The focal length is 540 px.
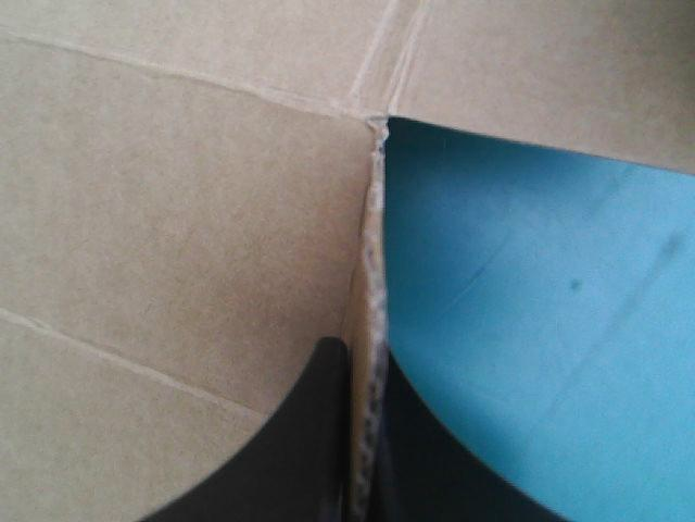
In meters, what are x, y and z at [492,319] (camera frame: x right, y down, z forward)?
(0.061, 0.035, 0.222)

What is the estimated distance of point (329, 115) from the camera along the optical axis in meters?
0.22

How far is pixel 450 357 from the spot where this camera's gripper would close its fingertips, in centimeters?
11.3

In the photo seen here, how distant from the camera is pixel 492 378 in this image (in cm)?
22.4

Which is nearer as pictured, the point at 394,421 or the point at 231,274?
the point at 394,421

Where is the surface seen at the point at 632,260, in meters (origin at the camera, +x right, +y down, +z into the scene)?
(0.113, 0.010, 0.213)

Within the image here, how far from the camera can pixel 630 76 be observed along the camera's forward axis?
0.21 metres

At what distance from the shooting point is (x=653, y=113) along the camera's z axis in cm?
20.6

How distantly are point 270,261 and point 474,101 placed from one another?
106mm

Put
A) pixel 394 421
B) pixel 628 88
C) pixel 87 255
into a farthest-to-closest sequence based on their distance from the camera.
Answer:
pixel 87 255, pixel 628 88, pixel 394 421

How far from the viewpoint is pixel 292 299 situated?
230 mm

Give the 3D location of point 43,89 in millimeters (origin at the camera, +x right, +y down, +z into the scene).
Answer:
(-135, -65, 241)

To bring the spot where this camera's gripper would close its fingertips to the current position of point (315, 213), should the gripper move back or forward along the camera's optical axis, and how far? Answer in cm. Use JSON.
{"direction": "forward", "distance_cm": 10.3}

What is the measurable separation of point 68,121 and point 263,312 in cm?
12.2

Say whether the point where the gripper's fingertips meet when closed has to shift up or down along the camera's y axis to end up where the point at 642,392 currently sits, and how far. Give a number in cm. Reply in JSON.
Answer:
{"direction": "down", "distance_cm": 3.0}

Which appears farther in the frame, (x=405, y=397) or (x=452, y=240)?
(x=452, y=240)

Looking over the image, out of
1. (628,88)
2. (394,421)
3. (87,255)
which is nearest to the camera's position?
(394,421)

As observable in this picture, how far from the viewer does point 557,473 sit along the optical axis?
223mm

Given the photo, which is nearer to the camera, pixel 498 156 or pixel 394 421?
pixel 394 421

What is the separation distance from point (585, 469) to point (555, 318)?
64 mm

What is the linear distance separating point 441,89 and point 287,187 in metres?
0.07

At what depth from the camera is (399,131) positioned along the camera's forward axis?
8.73 inches

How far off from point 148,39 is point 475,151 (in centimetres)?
14.7

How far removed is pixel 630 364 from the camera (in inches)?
8.52

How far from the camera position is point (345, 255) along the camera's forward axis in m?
0.23

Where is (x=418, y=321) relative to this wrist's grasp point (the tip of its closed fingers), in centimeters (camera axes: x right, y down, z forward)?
(2.9, 0.4, 10.4)

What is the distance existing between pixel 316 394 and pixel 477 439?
15.9 centimetres
